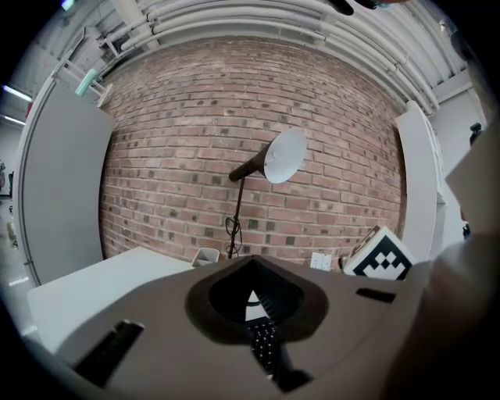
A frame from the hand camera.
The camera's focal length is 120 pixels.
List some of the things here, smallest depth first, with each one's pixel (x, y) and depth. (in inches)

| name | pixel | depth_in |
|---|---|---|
| desk lamp | [280, 158] | 13.0 |
| white power outlet | [319, 261] | 18.0 |
| small white container | [204, 255] | 19.1 |

